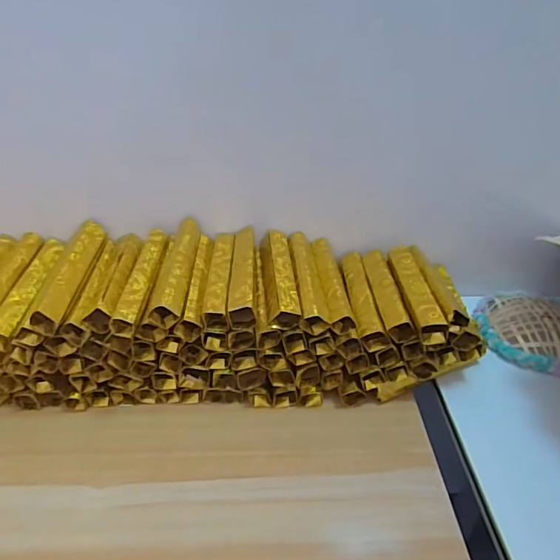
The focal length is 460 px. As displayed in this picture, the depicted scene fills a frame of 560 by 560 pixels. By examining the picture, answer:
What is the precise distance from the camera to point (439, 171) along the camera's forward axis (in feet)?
2.83

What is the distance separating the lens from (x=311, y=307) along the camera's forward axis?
1.290ft

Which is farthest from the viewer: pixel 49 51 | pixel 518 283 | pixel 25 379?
pixel 518 283

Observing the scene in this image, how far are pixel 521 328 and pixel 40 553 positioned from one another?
47.0 cm

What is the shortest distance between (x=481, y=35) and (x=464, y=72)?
5.8 centimetres

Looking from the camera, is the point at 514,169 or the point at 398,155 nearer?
the point at 514,169

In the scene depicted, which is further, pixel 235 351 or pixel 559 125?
pixel 559 125

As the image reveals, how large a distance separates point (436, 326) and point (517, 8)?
0.58m

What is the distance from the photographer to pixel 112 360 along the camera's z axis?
16.12 inches

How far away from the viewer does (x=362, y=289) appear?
0.45m

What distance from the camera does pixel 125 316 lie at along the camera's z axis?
1.208ft

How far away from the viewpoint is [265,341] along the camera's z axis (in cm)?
40.8

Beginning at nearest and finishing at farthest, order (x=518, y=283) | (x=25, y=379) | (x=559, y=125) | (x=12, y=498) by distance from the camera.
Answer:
(x=12, y=498) → (x=25, y=379) → (x=559, y=125) → (x=518, y=283)

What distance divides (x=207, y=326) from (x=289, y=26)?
76.7 centimetres

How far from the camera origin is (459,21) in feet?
2.51

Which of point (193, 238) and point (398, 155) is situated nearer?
point (193, 238)

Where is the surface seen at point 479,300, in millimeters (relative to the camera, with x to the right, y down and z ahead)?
(233, 24, 539)

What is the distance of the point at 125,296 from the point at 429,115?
2.285ft

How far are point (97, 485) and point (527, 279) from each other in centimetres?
67.1

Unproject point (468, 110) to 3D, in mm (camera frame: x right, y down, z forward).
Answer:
(326, -293, 801)

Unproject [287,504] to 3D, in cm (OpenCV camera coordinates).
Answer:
(0.6, 17.6, 36.4)

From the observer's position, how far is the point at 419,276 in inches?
17.96

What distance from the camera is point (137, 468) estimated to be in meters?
0.39
